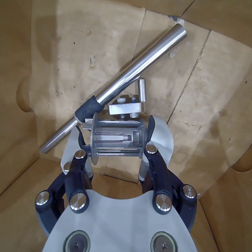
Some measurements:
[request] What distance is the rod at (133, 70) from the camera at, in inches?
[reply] 4.7 in
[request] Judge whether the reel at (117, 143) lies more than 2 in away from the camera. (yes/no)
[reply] Yes
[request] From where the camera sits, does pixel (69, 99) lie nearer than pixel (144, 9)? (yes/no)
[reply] No
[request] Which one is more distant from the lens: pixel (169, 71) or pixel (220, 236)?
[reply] Pixel (220, 236)
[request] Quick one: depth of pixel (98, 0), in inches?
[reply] 4.1 in
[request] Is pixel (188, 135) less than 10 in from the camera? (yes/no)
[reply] Yes
